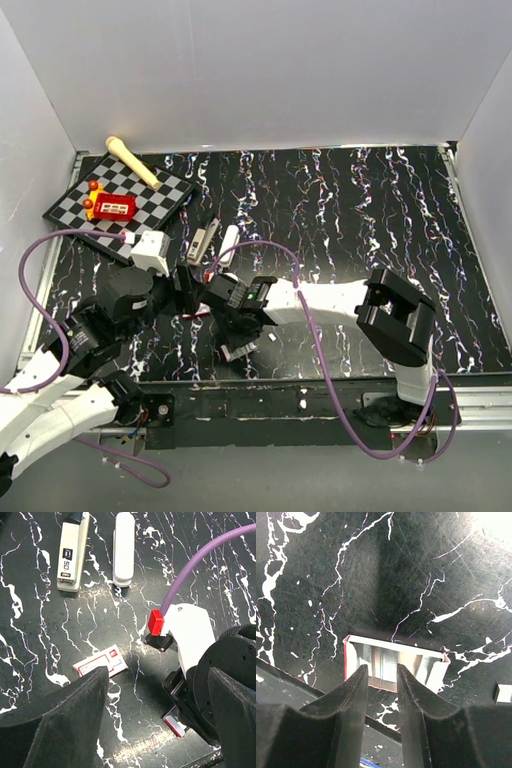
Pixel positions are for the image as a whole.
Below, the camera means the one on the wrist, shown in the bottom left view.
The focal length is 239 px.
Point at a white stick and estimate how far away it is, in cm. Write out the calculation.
Position in the image: (123, 548)
Edges: (113, 549), (133, 549)
Size in the image = 133 − 113 = 20 px
Actual size ≈ 3.1 cm
Distance = focal length × actual size / size in the image = 239 × 3.1 / 20 = 37.0 cm
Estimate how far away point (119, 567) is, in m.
0.351
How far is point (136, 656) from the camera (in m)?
0.365
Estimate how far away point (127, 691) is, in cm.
35.0
